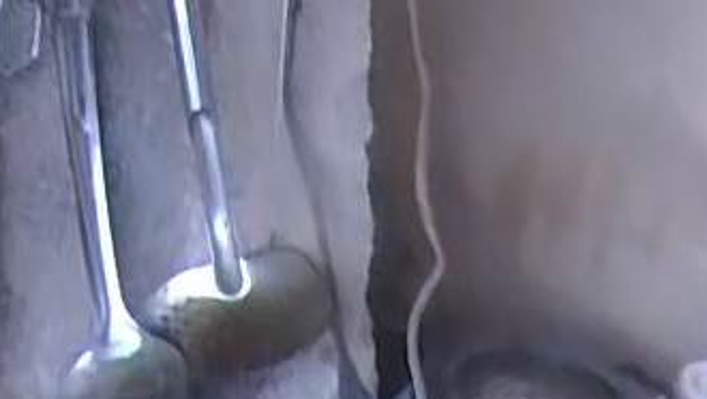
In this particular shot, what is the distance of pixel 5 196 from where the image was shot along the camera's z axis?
0.826 meters

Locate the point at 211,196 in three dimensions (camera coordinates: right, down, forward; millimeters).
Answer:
(-100, -2, 888)

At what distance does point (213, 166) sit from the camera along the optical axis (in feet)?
2.864

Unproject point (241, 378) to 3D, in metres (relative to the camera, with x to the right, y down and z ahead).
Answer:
(-0.087, 0.138, 0.969)

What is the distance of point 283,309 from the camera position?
0.903m

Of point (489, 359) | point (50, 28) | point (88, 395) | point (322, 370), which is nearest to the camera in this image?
point (50, 28)

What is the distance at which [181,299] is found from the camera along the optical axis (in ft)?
2.834

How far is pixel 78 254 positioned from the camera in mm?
863

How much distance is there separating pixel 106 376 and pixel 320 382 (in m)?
0.210

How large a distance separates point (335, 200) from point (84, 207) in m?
0.217

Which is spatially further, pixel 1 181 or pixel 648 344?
pixel 648 344

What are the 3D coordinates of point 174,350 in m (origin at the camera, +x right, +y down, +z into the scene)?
(-0.126, 0.107, 0.888)

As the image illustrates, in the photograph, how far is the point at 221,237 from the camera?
0.863 metres

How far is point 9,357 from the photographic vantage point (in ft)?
2.818

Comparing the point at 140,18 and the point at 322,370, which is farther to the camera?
the point at 322,370

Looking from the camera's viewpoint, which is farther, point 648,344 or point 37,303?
point 648,344

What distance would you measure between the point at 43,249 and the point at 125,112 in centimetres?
10.8

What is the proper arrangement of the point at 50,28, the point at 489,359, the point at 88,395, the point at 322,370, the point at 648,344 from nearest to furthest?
the point at 50,28
the point at 88,395
the point at 322,370
the point at 489,359
the point at 648,344

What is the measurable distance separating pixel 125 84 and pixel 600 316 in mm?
1268

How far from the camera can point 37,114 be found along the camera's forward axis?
2.688 feet

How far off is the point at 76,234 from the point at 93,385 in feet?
0.344

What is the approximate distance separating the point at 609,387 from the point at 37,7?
1.002 metres

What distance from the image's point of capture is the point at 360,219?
1023 mm
